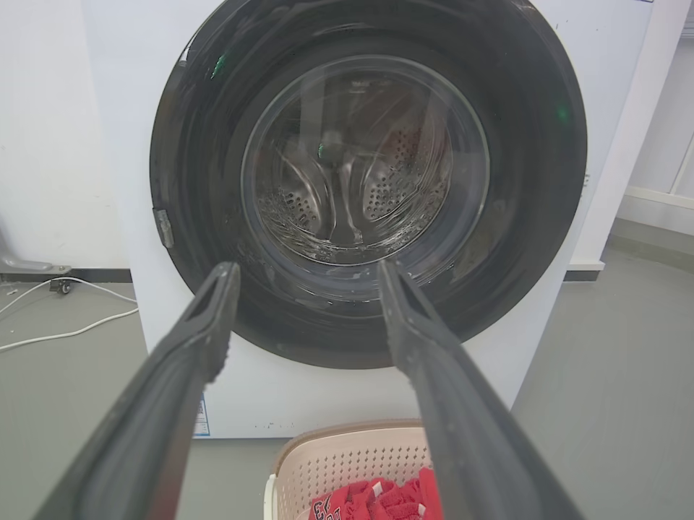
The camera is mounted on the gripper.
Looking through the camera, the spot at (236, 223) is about 44.1 cm away.
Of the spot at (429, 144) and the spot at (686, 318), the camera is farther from the spot at (686, 318).
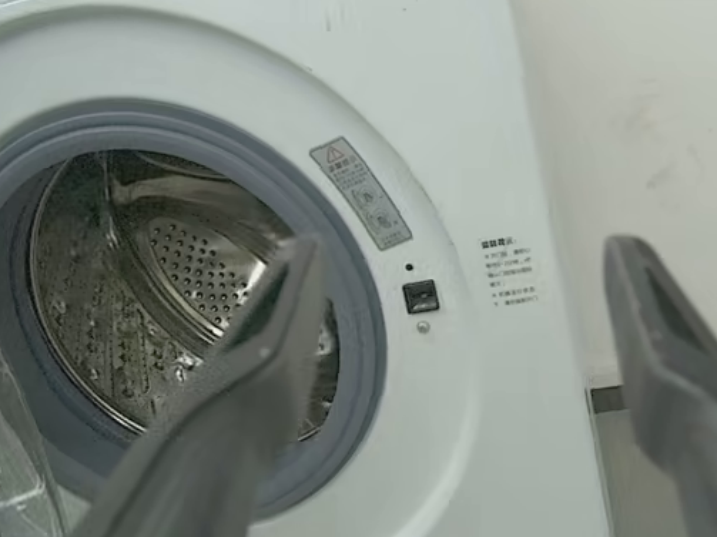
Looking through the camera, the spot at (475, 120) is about 42.1 cm away.
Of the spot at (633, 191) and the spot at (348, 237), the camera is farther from the spot at (633, 191).
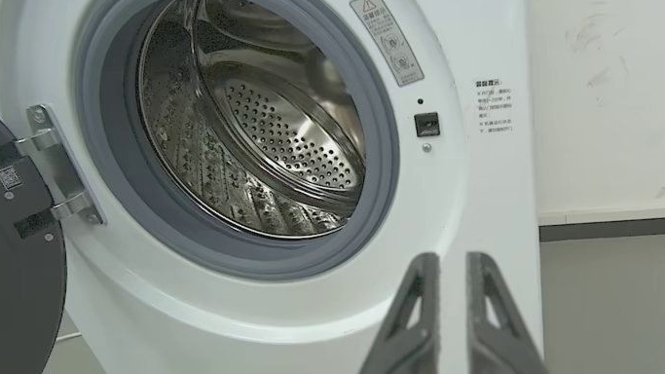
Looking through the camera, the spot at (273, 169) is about 97.8 cm away.
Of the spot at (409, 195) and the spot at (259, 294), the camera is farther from the spot at (259, 294).
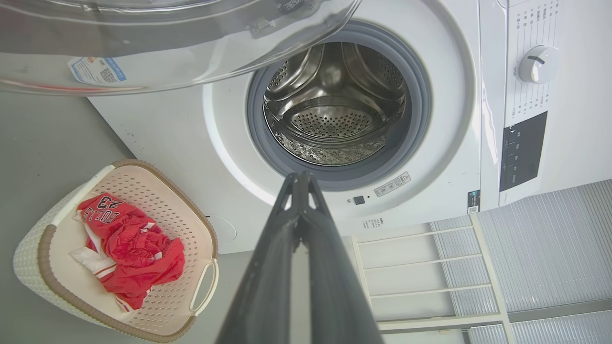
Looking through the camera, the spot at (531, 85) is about 37.6 cm away.
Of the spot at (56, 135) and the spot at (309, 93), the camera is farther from the spot at (309, 93).
